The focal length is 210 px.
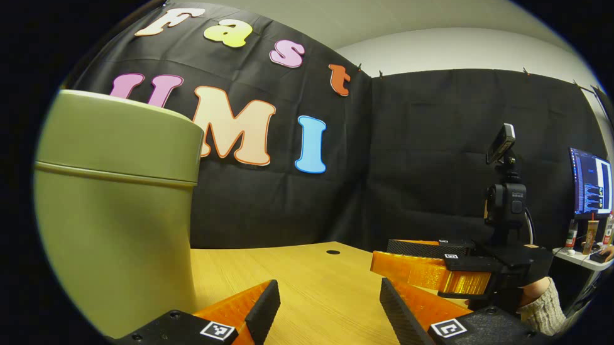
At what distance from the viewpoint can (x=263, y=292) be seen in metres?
0.113

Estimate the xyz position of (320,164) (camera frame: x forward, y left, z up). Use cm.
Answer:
(90.1, -5.8, 3.9)

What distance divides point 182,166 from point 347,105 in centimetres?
108.2

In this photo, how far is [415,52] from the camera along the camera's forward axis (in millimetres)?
1269

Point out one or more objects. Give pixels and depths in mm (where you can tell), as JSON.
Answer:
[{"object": "knitted sleeve", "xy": [540, 305]}, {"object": "pale green desktop bin", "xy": [117, 214]}, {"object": "monitor", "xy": [592, 183]}, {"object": "wooden desktop", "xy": [318, 277], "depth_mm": 456}]

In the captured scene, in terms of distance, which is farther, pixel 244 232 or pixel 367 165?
pixel 367 165

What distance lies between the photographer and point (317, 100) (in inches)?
36.05

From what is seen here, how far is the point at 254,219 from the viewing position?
2.298 feet

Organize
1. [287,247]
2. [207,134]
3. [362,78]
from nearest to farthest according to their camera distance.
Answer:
1. [207,134]
2. [287,247]
3. [362,78]

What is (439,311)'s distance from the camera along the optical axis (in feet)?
0.215

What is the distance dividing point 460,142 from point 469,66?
84.1 cm

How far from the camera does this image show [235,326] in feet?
0.219

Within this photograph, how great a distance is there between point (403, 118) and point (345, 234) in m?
0.814

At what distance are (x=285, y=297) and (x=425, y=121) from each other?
1135mm

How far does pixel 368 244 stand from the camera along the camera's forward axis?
2.923 feet

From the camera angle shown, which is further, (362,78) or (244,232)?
(362,78)

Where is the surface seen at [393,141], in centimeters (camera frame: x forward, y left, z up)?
(102.7, -46.7, 20.4)

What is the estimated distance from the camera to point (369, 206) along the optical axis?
96.7 centimetres
